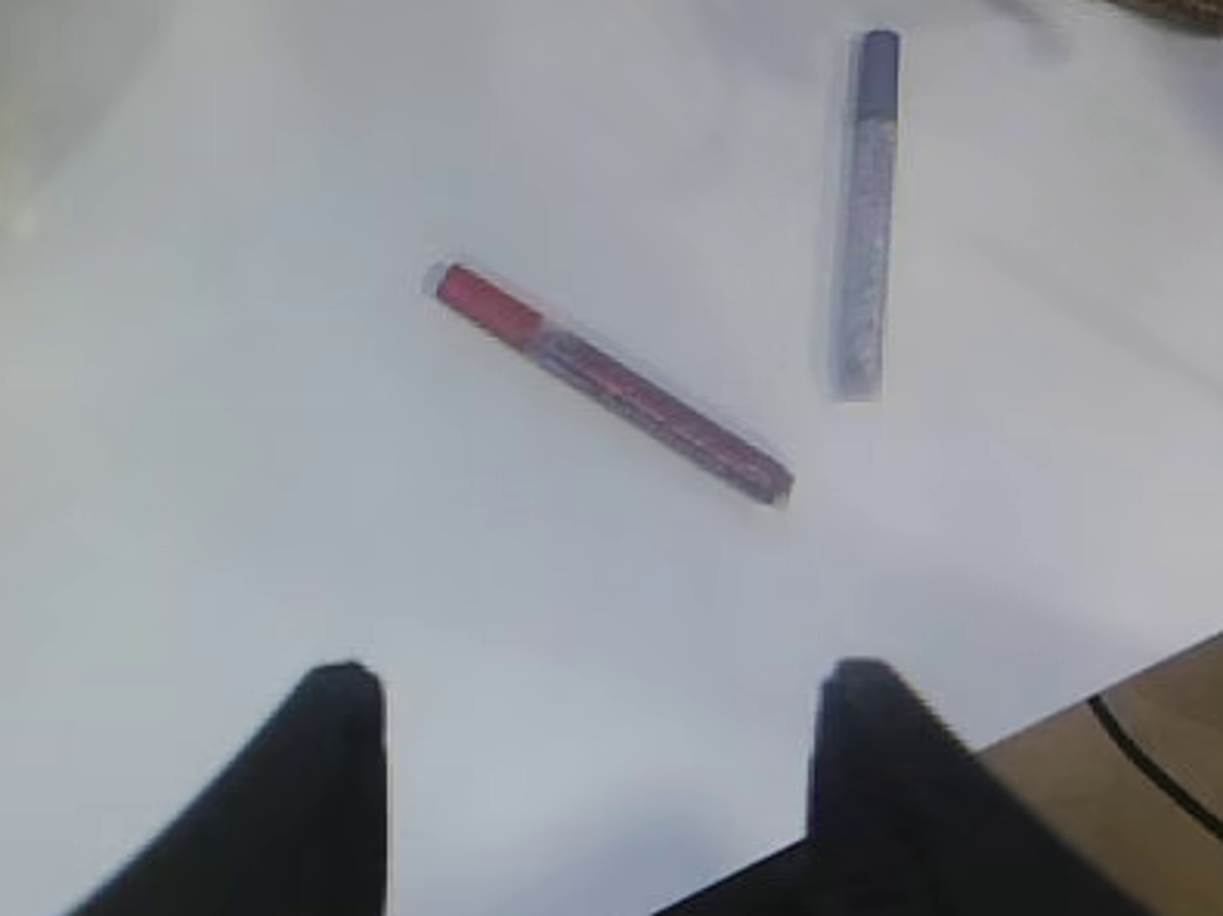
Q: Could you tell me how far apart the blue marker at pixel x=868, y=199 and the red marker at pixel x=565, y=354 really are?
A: About 12 cm, straight-line.
